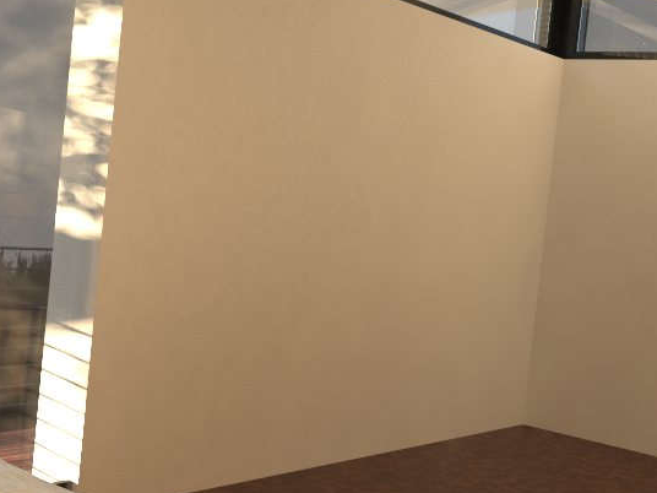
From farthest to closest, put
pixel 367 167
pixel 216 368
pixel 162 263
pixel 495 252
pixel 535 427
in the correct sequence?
pixel 535 427 → pixel 495 252 → pixel 367 167 → pixel 216 368 → pixel 162 263

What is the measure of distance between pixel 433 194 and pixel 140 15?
6.09 ft

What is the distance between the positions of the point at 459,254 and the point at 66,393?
2255mm

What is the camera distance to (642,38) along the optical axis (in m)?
5.57

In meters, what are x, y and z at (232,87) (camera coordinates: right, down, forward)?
(-0.34, -0.57, 3.88)

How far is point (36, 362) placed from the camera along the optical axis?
3.40 meters

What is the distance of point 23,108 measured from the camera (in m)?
3.27

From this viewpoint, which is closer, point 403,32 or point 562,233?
point 403,32

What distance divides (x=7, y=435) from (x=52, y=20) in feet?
4.19

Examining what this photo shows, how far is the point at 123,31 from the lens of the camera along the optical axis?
3.48m

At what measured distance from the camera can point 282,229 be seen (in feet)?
13.7

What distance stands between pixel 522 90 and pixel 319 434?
2110 mm

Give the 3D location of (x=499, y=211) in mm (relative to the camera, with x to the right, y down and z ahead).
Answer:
(859, -175, 5414)

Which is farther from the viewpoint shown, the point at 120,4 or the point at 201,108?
the point at 201,108

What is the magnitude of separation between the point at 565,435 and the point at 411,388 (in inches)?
45.2

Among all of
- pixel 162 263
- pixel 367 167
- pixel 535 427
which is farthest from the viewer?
pixel 535 427

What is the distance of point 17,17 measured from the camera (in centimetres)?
322

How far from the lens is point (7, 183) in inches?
128

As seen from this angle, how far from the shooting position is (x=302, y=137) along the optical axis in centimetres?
420

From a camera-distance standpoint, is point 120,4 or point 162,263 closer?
point 120,4

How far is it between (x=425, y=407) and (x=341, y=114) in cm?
153

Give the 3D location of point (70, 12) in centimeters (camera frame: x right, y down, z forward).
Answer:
(-79, -72, 336)

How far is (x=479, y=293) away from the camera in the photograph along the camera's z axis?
17.6ft
